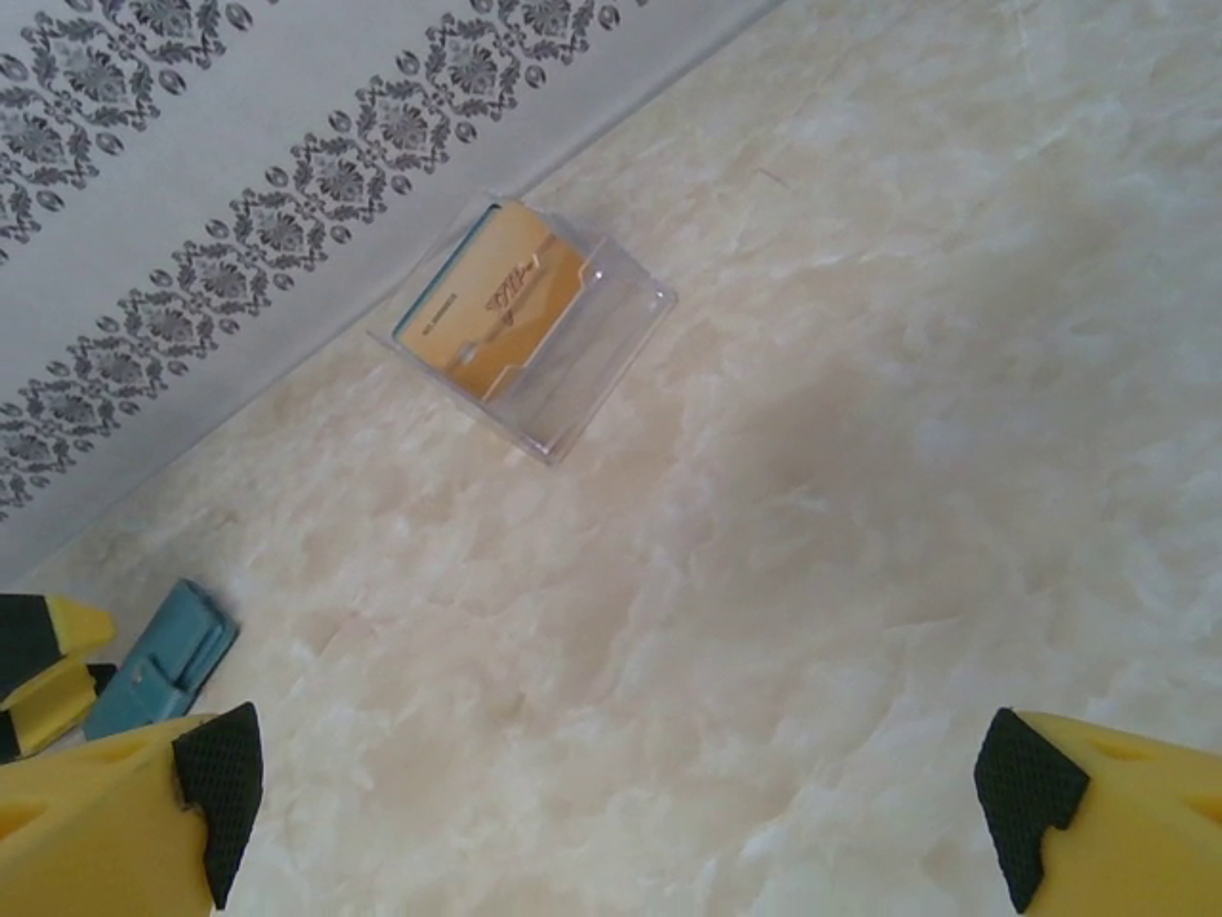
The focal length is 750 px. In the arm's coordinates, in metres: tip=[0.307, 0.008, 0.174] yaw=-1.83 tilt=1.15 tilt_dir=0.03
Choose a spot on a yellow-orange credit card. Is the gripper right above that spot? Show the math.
Yellow-orange credit card: at (506, 285)
Spot straight below the gripper: (930, 881)
Error right in the image ≈ -0.128 m
Error up in the image ≈ 0.267 m
Image right, in the arm's axes = (cos(yaw), sin(yaw)) = (cos(-1.83), sin(-1.83)) = (-0.256, -0.967)
Image up, in the arm's axes = (-sin(yaw), cos(yaw)) = (0.967, -0.256)
Move = error right × image right + error up × image up = -0.128 × (-0.256, -0.967) + 0.267 × (0.967, -0.256) = (0.291, 0.055) m
Target = tip + move = (0.307, 0.008) + (0.291, 0.055) = (0.598, 0.063) m
Length of the move = √(0.291² + 0.055²) = 0.296 m
Lined up (within 0.02 m)? 0.296 ≥ 0.02, so no
